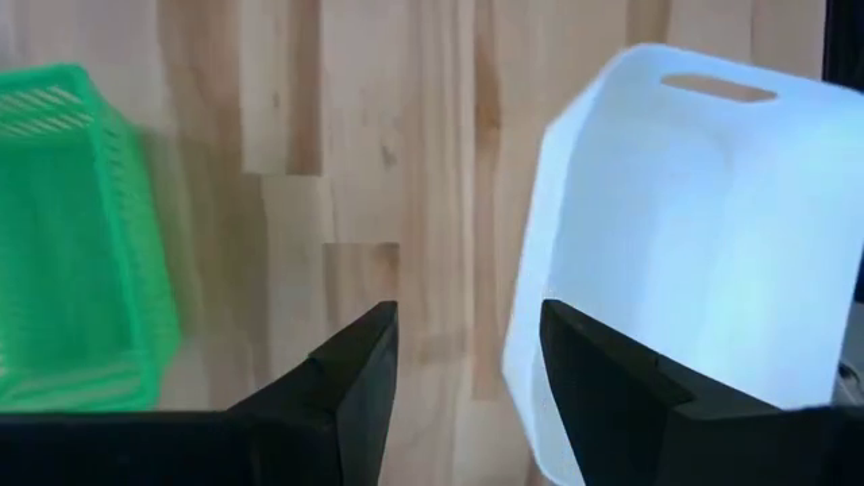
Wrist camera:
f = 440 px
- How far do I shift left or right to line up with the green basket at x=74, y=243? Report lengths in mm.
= 214 left
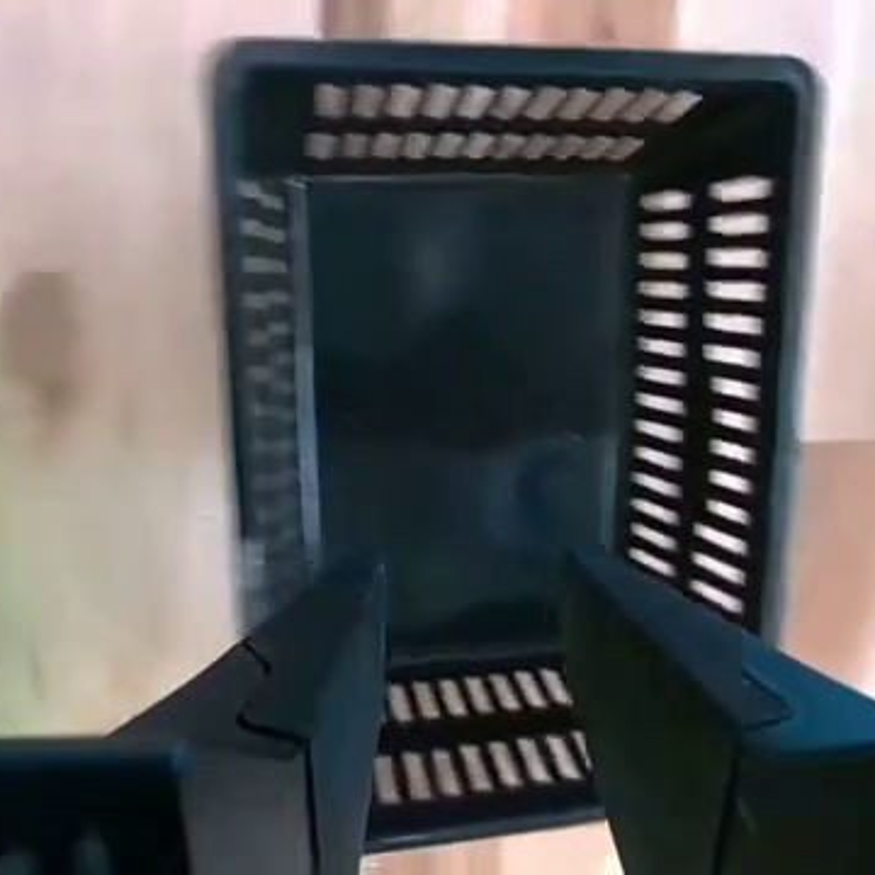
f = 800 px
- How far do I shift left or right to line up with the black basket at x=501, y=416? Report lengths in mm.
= 14 right
